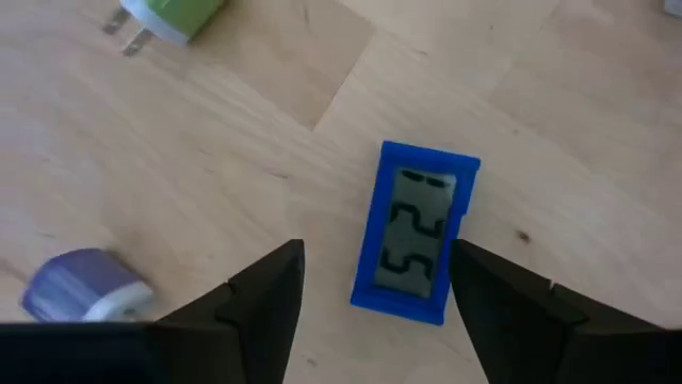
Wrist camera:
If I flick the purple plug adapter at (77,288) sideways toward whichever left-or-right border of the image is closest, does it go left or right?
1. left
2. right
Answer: 1
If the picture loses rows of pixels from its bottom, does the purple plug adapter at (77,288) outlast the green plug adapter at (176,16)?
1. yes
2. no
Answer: 2
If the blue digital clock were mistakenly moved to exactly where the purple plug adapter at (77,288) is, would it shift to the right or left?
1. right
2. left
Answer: 2
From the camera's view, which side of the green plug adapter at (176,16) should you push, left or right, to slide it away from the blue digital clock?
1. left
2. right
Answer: 2
